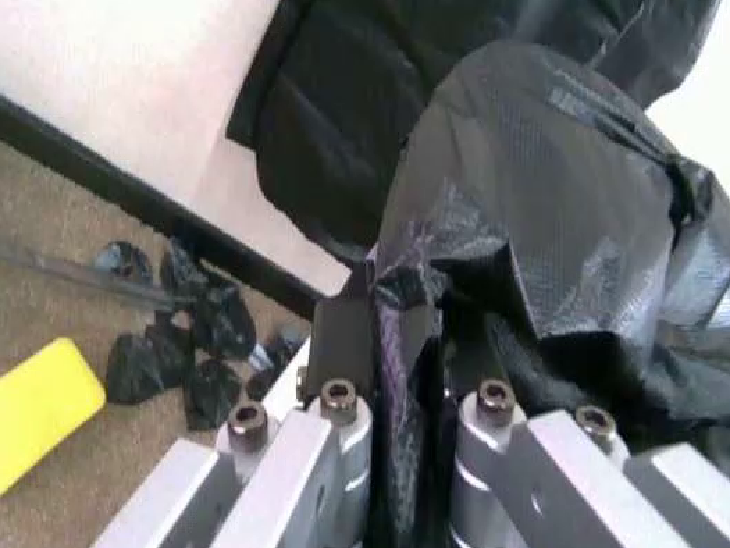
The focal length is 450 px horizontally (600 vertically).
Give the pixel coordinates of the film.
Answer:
(405,356)

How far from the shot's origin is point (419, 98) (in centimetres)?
34.9

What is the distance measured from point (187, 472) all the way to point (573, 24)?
345 mm

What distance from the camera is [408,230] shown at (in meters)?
0.104

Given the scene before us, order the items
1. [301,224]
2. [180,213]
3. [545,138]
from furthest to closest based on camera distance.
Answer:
1. [180,213]
2. [301,224]
3. [545,138]

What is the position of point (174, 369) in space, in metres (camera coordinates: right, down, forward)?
(-0.227, 0.085, 0.527)

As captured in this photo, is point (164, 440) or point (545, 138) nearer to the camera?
point (545, 138)

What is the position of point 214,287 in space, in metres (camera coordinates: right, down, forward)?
(-0.200, 0.013, 0.595)

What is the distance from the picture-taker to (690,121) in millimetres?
432

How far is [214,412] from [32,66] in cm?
33.3

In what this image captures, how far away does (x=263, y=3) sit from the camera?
38.4 centimetres

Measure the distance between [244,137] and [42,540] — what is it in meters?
0.332

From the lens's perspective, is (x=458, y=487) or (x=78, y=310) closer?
(x=458, y=487)

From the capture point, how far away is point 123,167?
1.672 ft

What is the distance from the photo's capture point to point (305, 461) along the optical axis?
0.068 metres

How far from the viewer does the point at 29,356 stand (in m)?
0.440

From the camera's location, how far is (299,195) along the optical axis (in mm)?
407
